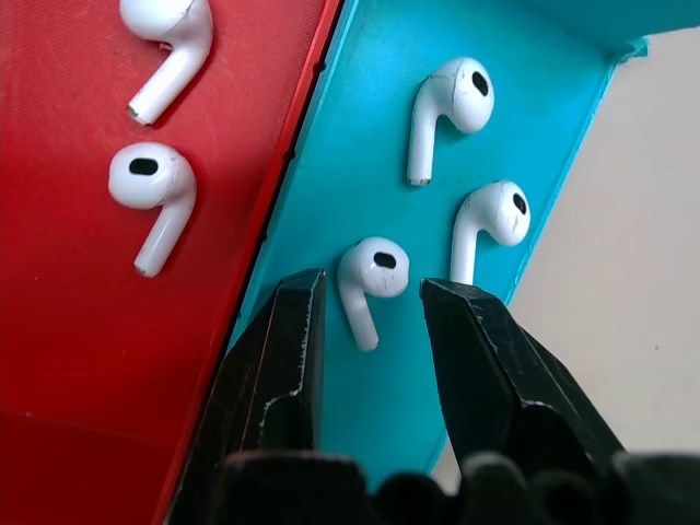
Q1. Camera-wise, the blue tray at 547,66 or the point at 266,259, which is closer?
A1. the point at 266,259

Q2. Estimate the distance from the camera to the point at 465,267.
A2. 0.116 metres

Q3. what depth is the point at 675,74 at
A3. 0.120 metres

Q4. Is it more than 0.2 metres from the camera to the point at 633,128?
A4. no

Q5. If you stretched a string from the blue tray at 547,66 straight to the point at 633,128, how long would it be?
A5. 0.033 metres

